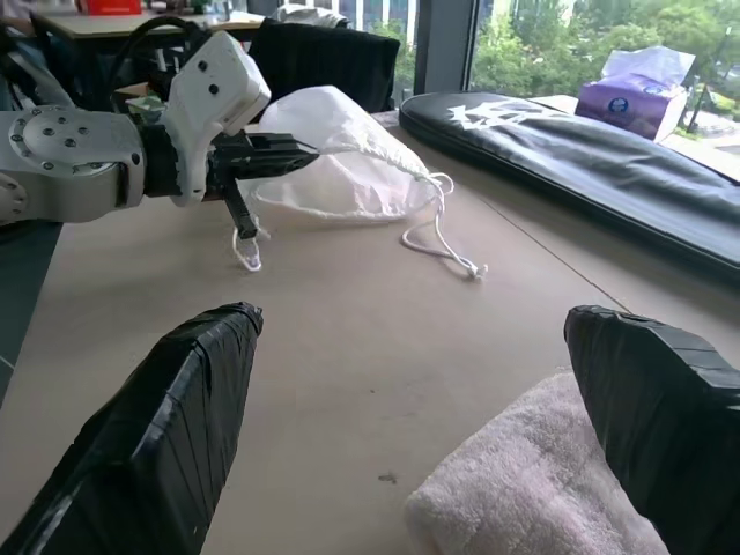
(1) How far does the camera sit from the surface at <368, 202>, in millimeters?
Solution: 411
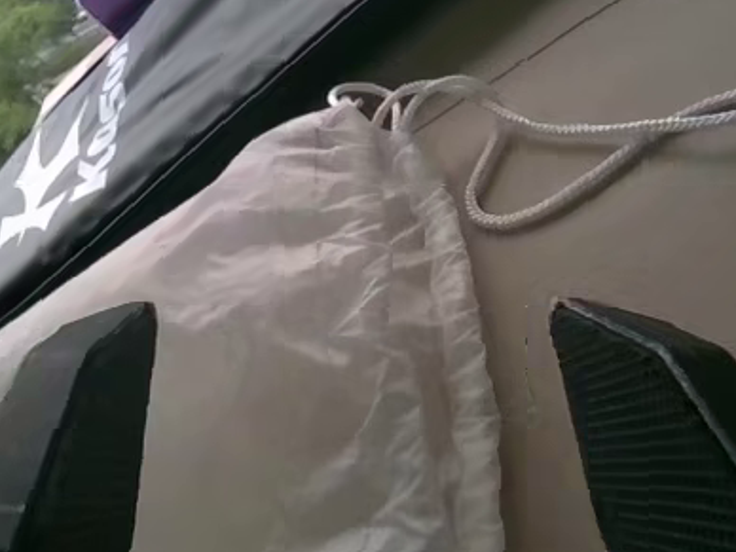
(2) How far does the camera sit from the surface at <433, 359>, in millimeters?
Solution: 159
